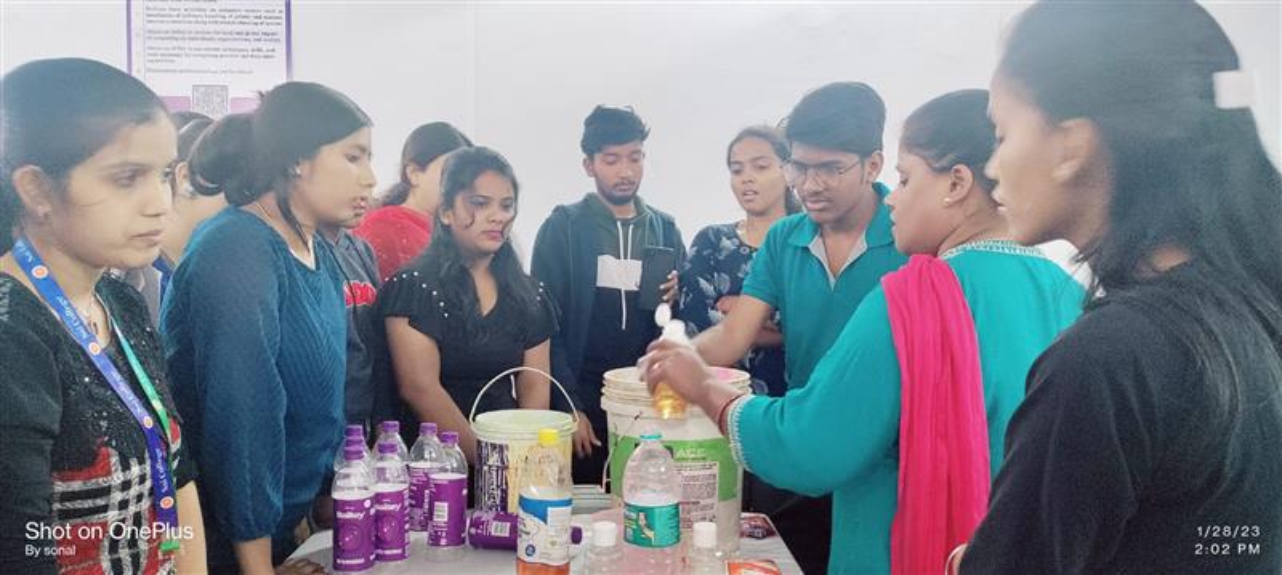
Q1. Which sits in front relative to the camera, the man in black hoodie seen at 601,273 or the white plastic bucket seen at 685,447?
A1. white plastic bucket

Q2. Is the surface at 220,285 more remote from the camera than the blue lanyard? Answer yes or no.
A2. Yes.

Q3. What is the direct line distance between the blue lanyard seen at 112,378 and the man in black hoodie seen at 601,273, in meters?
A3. 1.41

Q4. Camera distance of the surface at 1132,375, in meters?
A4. 1.13

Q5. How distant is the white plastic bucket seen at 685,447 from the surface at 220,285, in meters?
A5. 0.81

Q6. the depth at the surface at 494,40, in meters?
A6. 2.56

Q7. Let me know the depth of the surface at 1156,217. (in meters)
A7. 1.20

